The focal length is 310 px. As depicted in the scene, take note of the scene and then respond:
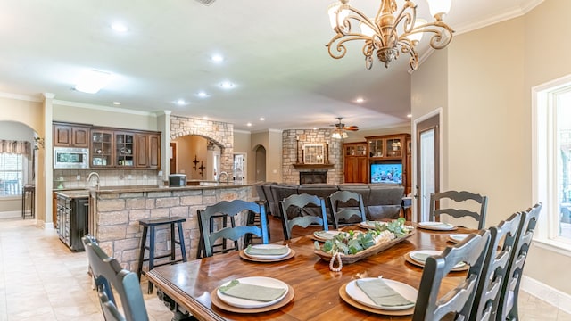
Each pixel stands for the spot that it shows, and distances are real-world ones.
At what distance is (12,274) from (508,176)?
5.75 meters

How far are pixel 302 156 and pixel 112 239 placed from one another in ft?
28.0

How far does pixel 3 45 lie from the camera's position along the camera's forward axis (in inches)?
149

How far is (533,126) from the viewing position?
3.01 metres

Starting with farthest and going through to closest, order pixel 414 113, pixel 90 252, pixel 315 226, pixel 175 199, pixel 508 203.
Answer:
1. pixel 315 226
2. pixel 414 113
3. pixel 175 199
4. pixel 508 203
5. pixel 90 252

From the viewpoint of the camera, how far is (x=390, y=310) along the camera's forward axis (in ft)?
3.45

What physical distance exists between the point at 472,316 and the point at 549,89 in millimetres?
2751

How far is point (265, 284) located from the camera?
1.28m

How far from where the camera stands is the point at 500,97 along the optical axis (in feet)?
10.6

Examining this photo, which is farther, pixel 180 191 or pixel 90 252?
pixel 180 191

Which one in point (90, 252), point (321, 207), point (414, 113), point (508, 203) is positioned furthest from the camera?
point (414, 113)

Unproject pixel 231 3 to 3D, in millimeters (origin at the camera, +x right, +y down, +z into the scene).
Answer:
(-492, -1436, 2830)

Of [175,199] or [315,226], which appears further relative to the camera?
[315,226]

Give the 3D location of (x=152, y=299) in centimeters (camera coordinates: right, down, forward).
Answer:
(-131, 136, 304)

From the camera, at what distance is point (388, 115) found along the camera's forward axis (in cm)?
873

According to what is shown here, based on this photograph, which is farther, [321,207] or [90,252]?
[321,207]

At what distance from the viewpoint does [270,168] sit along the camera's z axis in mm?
11422

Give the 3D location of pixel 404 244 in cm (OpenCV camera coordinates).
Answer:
(76, 54, 198)

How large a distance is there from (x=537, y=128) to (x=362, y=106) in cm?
464

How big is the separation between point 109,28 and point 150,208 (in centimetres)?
202

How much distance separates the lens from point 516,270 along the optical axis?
1.67m

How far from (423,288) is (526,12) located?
355cm

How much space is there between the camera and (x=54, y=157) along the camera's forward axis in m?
6.50
